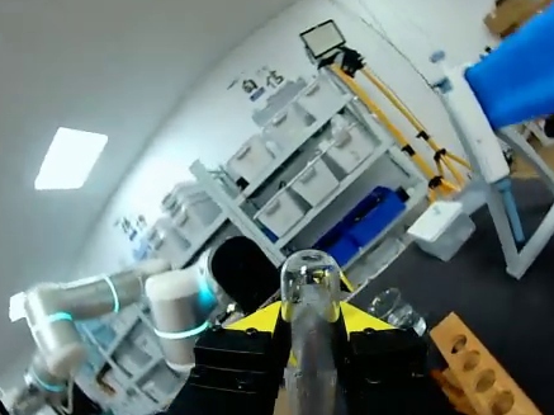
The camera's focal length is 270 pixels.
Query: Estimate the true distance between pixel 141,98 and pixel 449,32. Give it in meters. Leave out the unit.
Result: 3.11
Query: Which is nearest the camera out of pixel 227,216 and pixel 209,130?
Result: pixel 227,216
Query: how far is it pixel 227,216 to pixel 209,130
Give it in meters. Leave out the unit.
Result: 1.01
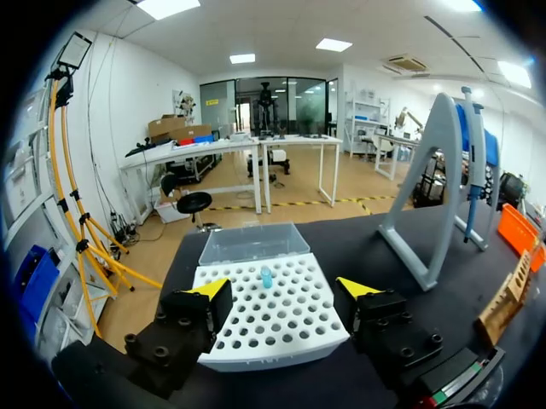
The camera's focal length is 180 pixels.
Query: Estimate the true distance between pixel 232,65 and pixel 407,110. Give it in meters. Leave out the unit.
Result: 4.43
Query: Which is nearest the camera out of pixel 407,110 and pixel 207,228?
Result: pixel 207,228
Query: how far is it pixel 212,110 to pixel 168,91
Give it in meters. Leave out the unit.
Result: 2.28
